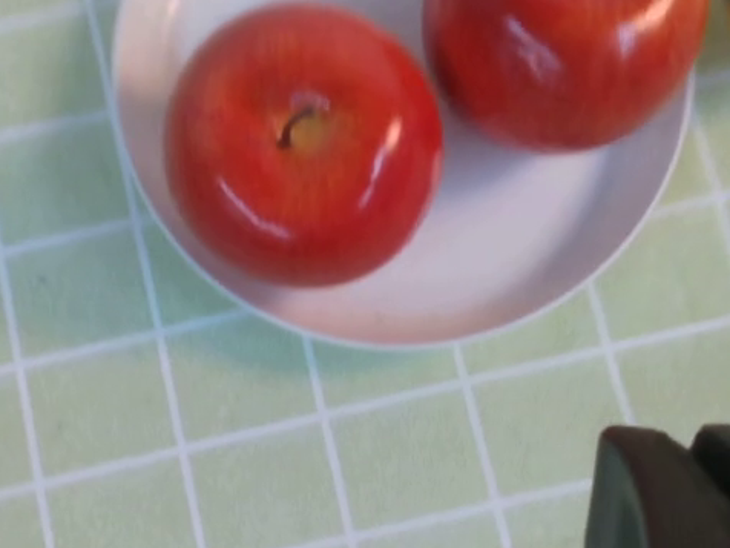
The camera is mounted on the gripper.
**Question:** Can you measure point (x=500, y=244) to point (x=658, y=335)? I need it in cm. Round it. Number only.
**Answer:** 6

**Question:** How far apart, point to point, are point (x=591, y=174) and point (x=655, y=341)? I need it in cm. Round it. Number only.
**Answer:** 6

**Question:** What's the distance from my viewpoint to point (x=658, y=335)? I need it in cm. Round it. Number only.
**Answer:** 30

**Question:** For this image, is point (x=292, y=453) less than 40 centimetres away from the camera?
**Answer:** Yes.

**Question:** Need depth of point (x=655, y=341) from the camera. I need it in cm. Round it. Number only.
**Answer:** 30

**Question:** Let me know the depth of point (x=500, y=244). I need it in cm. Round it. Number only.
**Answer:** 31

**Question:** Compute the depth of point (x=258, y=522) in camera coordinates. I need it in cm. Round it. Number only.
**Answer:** 29

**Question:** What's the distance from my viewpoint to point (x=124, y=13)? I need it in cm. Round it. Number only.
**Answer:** 31

